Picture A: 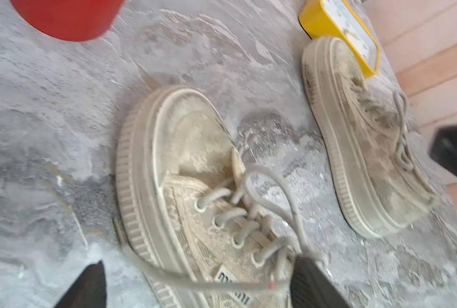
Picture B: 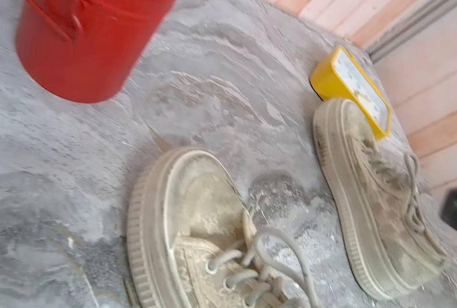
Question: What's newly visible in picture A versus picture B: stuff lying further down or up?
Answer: down

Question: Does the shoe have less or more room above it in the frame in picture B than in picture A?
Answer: more

